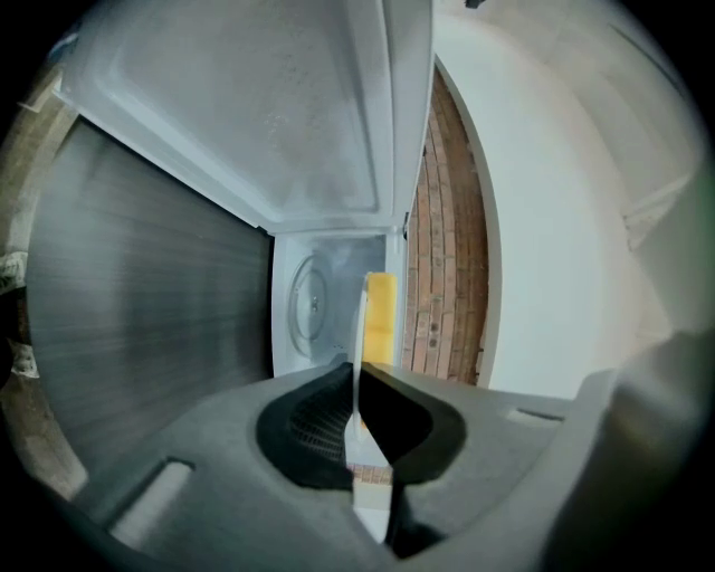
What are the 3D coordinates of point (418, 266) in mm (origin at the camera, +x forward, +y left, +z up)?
(723, -270, 75)

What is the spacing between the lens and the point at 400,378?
0.08m

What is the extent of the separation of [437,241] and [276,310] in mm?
702

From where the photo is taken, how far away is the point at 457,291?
68.7cm

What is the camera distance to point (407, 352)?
721 millimetres

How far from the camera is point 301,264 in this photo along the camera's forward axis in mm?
334

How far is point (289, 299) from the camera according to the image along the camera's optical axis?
30.0cm

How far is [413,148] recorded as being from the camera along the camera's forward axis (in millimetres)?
104

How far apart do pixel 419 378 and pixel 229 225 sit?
0.949 ft

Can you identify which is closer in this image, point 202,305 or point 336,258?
point 202,305

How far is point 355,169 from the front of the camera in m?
0.14

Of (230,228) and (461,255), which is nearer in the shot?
(230,228)

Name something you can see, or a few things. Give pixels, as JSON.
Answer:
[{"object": "plate", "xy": [361, 334]}, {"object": "food", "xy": [380, 317]}]

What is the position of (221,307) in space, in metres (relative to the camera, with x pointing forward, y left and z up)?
(0.202, 0.195, -0.035)

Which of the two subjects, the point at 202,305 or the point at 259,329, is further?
the point at 259,329

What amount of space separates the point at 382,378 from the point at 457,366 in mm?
818

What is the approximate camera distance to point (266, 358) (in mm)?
286

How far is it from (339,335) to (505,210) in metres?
0.81
